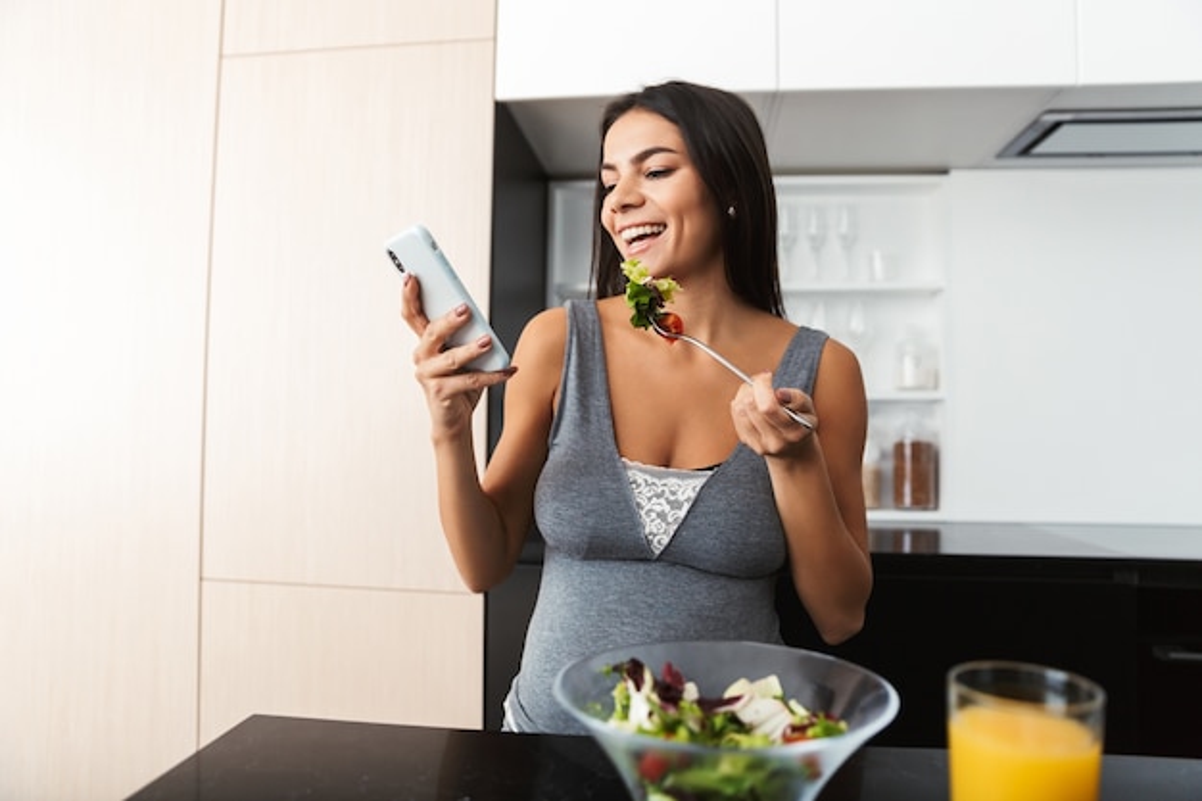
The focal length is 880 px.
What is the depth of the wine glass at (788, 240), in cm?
234.0
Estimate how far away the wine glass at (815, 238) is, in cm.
230.1
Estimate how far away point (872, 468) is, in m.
2.260
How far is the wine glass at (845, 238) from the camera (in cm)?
231.8
